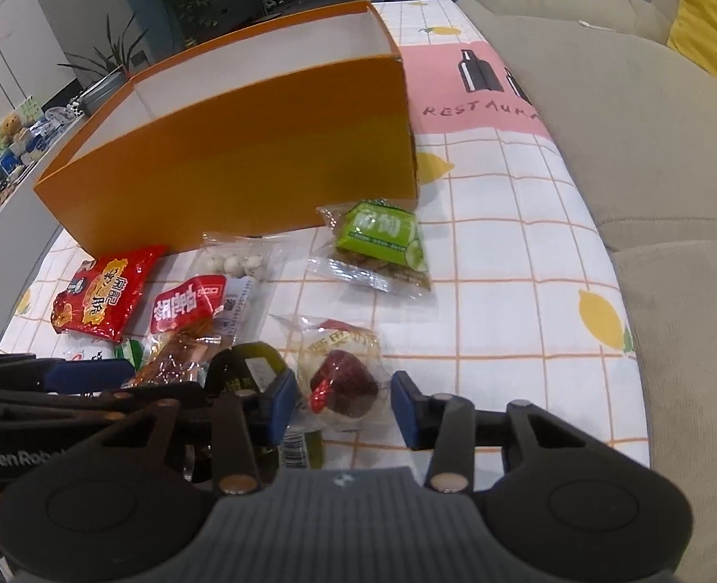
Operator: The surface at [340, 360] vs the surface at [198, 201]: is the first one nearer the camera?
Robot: Yes.
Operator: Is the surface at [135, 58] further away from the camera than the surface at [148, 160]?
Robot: Yes.
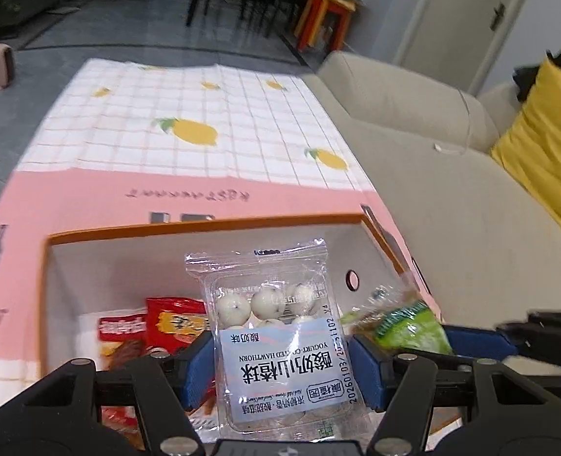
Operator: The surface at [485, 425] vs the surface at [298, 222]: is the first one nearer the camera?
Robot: Yes.
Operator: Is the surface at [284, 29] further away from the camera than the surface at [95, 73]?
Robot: Yes.
